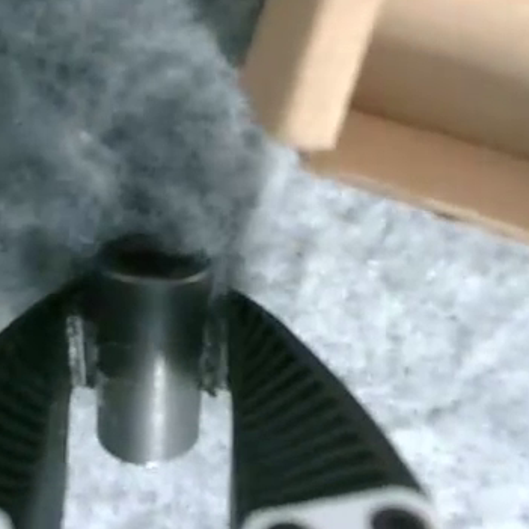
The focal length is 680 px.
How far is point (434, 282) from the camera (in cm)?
11.6
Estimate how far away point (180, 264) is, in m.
0.109
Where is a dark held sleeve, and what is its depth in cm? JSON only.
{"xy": [143, 401], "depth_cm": 10.5}
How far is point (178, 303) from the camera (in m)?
0.102
